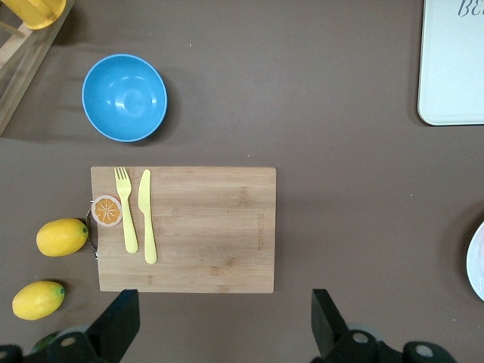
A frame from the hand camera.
Which way is the orange at x=107, y=207 from the gripper, left or right?
=> left
Looking through the gripper camera, what's the vertical distance between the gripper's aim line and the blue bowl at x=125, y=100?
=> up 17.8 centimeters
Quick one: is the blue bowl leftward of the tool tip? True or false?
=> true
how far from the wooden cutting board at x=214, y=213 are the gripper tips right now
=> approx. 37.4 centimeters
how far away is the blue bowl from the camera in this shot
=> approx. 50.6 centimeters
How far to go forward till I'm level with the orange at x=107, y=207?
=> approx. 36.6 centimeters
